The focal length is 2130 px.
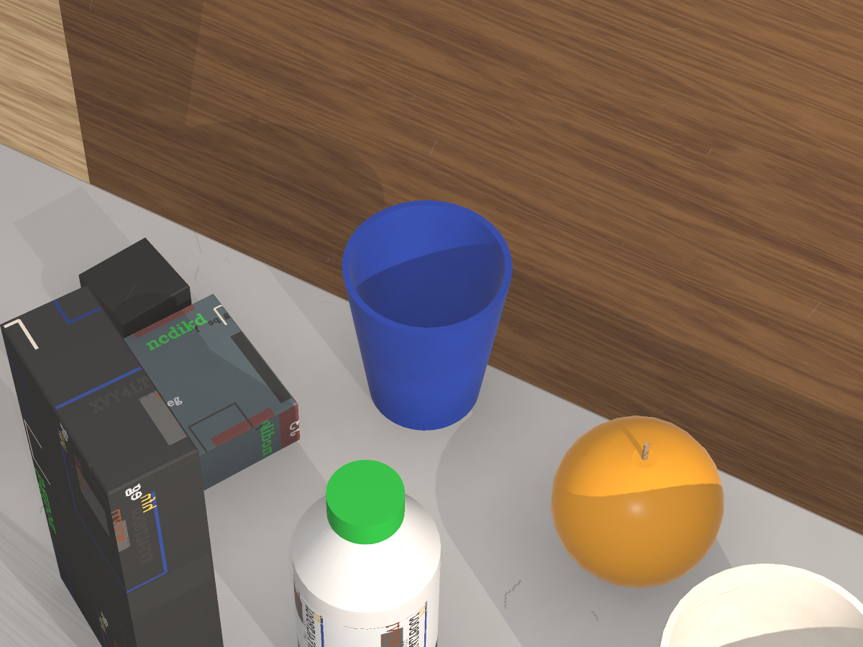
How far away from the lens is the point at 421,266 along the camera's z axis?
3.195 ft

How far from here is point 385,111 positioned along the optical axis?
51.54 inches

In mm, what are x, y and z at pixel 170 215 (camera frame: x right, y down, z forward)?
(-186, -77, 1522)

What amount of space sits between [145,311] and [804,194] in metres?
0.395

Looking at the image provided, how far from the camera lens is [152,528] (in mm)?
772

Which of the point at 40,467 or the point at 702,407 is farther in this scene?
the point at 702,407

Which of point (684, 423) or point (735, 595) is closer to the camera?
point (735, 595)

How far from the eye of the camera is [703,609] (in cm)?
82.5

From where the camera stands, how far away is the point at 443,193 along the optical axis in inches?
52.73

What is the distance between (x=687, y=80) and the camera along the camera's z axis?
1.155 metres

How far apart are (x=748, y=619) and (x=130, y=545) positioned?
0.815 ft

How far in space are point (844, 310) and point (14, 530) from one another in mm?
516

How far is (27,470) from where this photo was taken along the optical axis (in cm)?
96.6

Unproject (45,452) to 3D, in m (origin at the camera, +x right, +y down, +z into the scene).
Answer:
(-0.148, 0.050, 0.819)

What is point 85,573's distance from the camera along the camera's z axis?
864 mm

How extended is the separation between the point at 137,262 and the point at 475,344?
0.567 feet

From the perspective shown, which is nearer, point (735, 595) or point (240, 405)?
point (735, 595)

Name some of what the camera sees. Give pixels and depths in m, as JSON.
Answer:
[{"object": "cup", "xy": [426, 289], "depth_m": 0.984}]
